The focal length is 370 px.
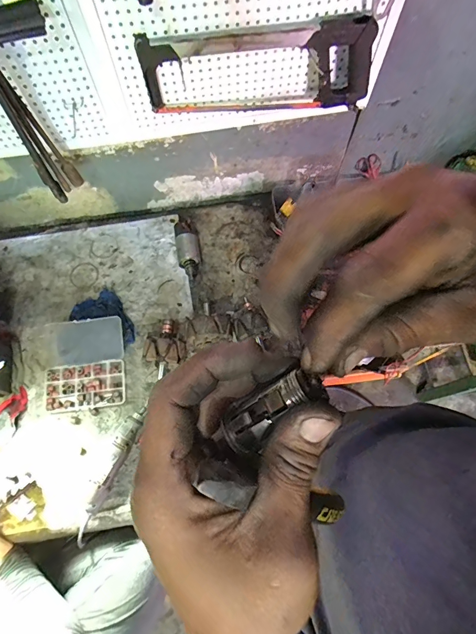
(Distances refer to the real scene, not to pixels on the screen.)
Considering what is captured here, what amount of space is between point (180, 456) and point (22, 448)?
79.7 centimetres

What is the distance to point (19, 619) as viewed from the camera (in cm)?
62.2

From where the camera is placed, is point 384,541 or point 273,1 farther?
point 273,1

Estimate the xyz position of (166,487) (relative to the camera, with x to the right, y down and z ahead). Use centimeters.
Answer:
(-2.9, 6.8, 14.9)

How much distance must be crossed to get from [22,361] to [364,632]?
85.0 centimetres

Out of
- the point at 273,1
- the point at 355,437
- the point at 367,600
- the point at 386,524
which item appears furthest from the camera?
the point at 273,1

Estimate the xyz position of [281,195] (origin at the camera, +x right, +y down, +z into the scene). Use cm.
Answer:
(12.7, -35.3, 107.6)

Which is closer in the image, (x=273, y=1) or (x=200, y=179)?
(x=273, y=1)

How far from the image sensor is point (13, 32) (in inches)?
21.24

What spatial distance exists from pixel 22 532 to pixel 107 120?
822mm

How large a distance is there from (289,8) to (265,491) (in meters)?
0.700

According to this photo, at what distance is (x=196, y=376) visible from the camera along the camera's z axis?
0.159m

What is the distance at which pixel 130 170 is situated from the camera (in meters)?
0.891

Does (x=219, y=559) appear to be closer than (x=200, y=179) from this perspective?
Yes

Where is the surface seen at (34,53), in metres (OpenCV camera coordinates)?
(-0.315, -0.408, 0.573)

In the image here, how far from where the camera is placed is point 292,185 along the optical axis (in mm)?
1052

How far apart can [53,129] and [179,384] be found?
29.09 inches

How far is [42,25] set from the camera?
21.26 inches

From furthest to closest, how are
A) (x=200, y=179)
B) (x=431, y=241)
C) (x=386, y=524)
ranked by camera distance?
(x=200, y=179), (x=386, y=524), (x=431, y=241)

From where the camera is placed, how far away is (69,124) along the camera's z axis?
69.8cm

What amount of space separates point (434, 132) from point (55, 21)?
0.858 metres

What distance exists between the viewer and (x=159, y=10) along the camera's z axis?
1.789ft

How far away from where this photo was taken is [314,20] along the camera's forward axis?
59.3 cm
